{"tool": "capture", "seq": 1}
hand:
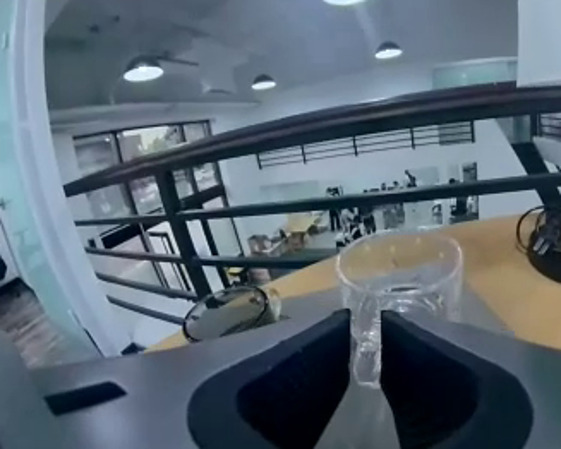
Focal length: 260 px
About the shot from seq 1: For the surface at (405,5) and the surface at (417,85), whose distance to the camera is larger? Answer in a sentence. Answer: I'd go with the surface at (417,85).
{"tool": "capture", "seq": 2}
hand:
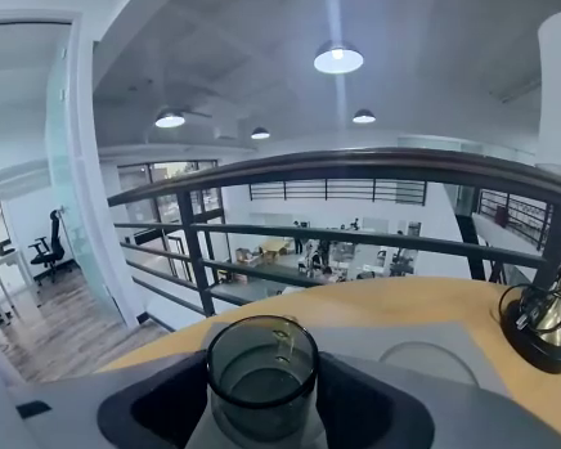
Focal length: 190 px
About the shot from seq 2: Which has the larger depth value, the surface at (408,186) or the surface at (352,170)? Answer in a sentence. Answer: It would be the surface at (408,186).
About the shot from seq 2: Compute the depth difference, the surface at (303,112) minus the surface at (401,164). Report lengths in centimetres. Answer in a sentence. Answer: It's 426 centimetres farther away.
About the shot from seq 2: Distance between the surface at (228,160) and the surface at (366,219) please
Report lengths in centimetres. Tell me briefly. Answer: ~454 centimetres
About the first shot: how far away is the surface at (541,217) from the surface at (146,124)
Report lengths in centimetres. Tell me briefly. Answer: Around 568 centimetres.
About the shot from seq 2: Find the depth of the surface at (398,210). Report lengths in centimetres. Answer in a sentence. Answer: I'd say 446 centimetres.
